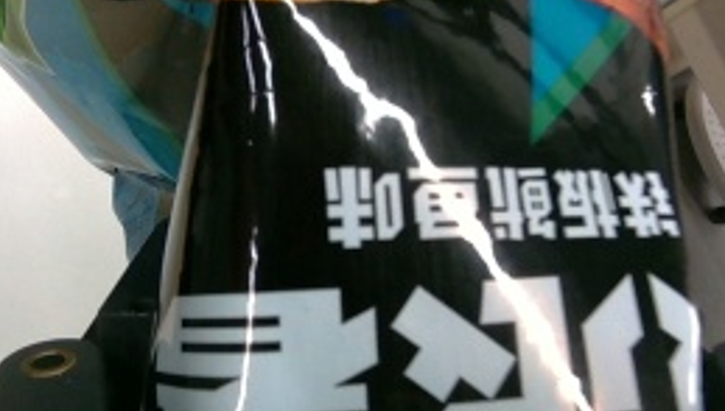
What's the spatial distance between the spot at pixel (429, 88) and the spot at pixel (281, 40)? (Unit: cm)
1.6 cm
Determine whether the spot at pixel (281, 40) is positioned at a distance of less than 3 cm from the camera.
no
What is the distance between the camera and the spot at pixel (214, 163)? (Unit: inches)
2.4 in
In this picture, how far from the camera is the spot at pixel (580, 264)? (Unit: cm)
6.6 cm
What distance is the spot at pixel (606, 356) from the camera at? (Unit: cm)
6.6 cm
